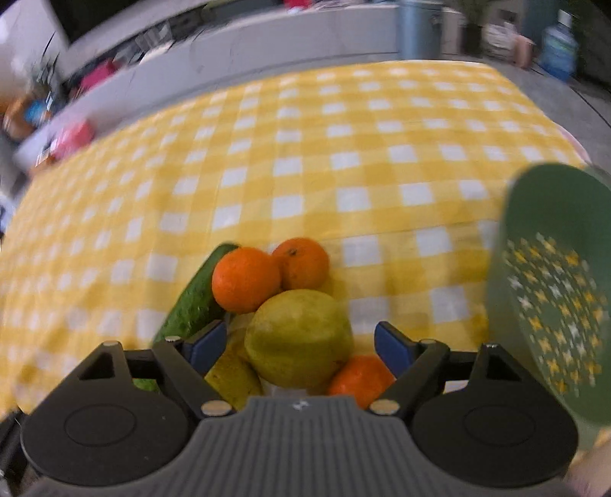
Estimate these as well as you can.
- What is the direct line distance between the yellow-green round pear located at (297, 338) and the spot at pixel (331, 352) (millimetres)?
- approximately 21 mm
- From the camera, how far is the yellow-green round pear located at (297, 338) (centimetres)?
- approximately 15.1 cm
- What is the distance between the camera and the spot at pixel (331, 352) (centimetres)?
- approximately 15.2 cm
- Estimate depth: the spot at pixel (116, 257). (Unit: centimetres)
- approximately 27.1 cm
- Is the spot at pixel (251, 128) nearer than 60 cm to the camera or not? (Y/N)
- Y
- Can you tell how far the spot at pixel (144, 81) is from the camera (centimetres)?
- approximately 127.7 cm
